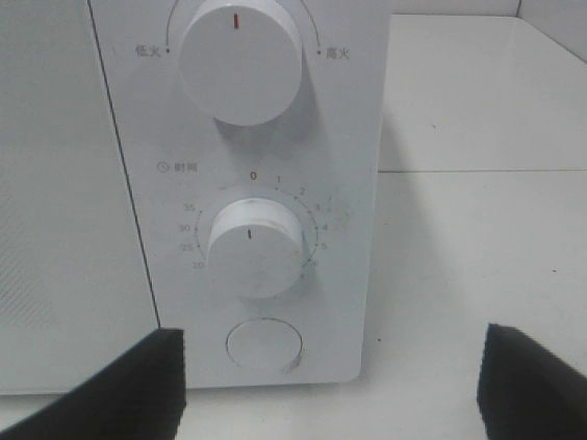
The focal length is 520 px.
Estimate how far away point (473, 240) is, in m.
0.41
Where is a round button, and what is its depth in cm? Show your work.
Position in the image: (262, 343)
Edges: (227, 344), (301, 344)
Size in the image = 301 - 227 = 74 px
Real size ≈ 3.5 cm
Distance = focal length · real size / size in the image = 520 · 3.5 / 74 = 24.6 cm
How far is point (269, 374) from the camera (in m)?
0.26
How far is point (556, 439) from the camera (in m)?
0.09
